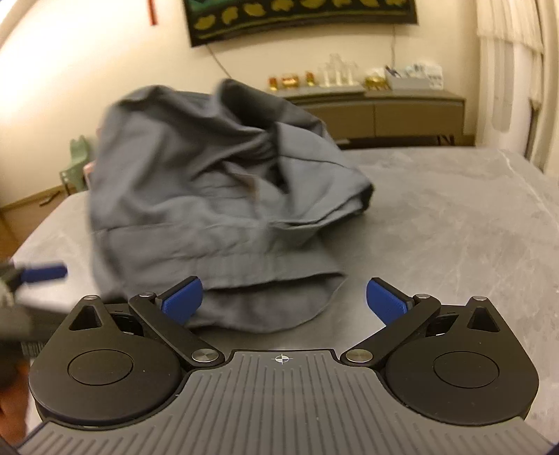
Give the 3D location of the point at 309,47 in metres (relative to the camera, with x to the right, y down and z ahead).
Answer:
(0.155, -1.123, 1.355)

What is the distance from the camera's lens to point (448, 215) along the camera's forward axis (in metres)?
0.29

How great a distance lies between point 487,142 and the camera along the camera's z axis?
128.6 cm

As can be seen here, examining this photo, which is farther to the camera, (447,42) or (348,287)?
(447,42)

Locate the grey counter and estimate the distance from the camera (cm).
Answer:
[454,217], 28.9 cm

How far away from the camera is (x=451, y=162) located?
1.335 ft

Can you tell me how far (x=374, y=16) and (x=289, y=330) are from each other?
169.2cm

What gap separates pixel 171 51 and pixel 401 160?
1.77m

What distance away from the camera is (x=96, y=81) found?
1480mm

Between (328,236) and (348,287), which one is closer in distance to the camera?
(348,287)

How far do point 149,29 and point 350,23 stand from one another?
1.39 m

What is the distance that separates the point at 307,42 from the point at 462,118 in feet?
3.46

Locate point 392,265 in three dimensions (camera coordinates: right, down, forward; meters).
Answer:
(0.110, 0.040, 0.249)

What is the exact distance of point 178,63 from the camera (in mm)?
1449

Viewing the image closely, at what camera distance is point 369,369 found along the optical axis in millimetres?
54

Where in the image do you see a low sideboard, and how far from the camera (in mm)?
[401,112], 1229 mm

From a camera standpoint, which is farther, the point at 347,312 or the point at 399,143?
the point at 399,143

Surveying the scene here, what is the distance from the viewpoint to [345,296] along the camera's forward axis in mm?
228

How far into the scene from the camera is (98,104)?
1602 millimetres
